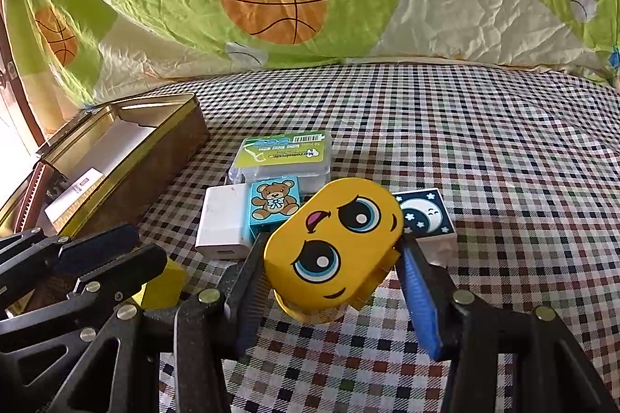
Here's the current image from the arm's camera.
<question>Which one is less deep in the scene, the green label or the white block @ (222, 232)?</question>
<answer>the white block</answer>
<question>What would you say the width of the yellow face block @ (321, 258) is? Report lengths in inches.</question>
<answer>1.6in</answer>
